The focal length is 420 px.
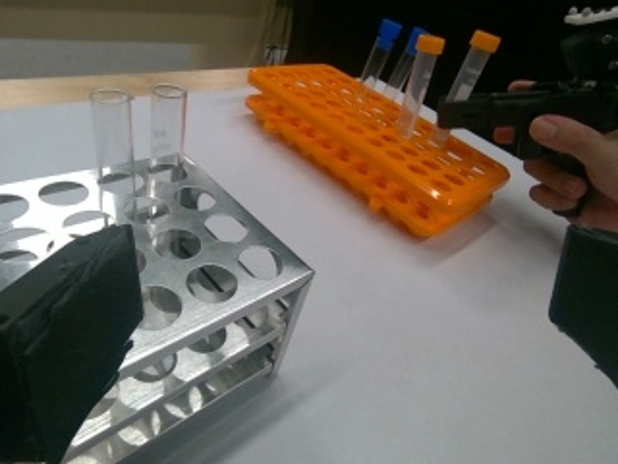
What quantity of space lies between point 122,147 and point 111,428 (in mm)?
108

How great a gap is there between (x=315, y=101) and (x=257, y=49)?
5.307ft

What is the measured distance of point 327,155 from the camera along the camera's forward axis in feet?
1.23

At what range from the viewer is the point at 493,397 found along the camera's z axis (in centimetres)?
24.0

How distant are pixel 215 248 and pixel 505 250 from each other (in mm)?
290

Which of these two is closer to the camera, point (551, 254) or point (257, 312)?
point (257, 312)

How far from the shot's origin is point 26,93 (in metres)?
0.40

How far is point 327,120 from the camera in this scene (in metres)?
0.36

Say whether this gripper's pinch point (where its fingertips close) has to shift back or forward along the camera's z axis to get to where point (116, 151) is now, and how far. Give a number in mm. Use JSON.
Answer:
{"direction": "forward", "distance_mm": 63}

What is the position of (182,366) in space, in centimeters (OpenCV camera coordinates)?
(-4.7, 5.0, 15.5)

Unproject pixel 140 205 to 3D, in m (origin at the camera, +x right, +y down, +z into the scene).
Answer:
(-0.071, -0.011, 0.175)

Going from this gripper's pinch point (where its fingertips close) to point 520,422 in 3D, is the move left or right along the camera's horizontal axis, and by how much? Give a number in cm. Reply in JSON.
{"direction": "right", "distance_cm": 10.9}

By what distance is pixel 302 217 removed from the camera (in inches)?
12.87

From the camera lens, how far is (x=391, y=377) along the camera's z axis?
0.764 feet

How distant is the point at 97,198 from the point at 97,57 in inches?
62.47

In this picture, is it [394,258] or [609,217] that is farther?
[609,217]

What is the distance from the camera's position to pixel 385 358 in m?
0.24

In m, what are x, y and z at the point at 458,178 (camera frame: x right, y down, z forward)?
(0.121, -0.043, 0.342)

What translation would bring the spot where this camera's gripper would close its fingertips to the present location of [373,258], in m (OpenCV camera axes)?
(0.040, 0.017, 0.200)

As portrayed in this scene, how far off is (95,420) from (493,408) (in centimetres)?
20.3

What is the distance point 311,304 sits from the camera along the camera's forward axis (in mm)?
259

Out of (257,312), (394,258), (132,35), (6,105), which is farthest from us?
(132,35)

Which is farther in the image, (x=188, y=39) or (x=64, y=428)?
(x=188, y=39)

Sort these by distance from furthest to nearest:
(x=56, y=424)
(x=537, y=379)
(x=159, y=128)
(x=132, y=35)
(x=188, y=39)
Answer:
(x=188, y=39), (x=132, y=35), (x=537, y=379), (x=159, y=128), (x=56, y=424)

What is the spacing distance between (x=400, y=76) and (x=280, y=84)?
0.11 m

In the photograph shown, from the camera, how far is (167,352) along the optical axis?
0.13 metres

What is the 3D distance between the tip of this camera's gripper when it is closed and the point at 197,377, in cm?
8.6
